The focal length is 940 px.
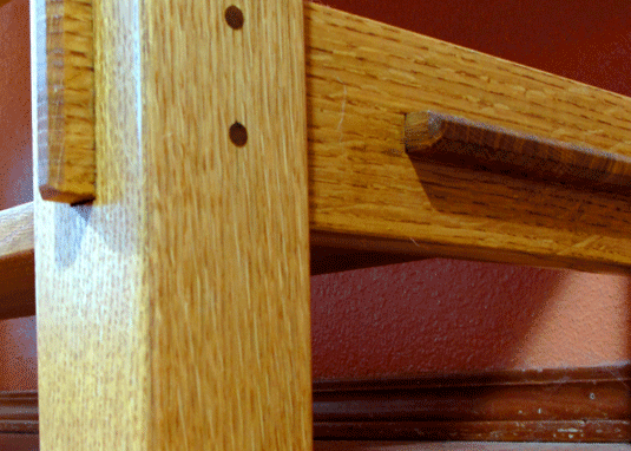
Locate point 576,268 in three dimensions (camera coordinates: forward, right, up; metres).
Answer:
(0.73, 0.21, -0.03)

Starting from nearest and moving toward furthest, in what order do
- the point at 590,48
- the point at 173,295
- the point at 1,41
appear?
the point at 173,295, the point at 590,48, the point at 1,41

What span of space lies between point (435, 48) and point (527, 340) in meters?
0.75

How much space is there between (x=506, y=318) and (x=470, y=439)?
0.58 ft

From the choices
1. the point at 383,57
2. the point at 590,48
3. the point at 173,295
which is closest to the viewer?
the point at 173,295

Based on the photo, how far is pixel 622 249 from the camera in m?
0.72

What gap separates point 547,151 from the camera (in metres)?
0.63

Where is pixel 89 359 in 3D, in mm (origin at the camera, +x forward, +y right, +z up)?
(464, -111, -66)

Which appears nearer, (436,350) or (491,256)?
(491,256)

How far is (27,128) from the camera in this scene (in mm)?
2235

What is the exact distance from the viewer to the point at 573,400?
120 centimetres

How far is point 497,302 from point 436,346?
129mm

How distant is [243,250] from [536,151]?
251 mm

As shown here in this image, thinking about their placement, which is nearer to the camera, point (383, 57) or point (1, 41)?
point (383, 57)

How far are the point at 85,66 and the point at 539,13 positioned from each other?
94cm

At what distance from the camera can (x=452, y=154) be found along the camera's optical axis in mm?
575

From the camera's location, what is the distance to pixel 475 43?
137 cm

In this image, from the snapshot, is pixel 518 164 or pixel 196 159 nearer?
pixel 196 159

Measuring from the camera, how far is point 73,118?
46cm

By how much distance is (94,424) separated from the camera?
46cm

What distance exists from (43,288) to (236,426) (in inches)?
5.2

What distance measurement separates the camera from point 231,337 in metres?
0.46

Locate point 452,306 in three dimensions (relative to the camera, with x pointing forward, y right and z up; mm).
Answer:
(1379, 202, -119)
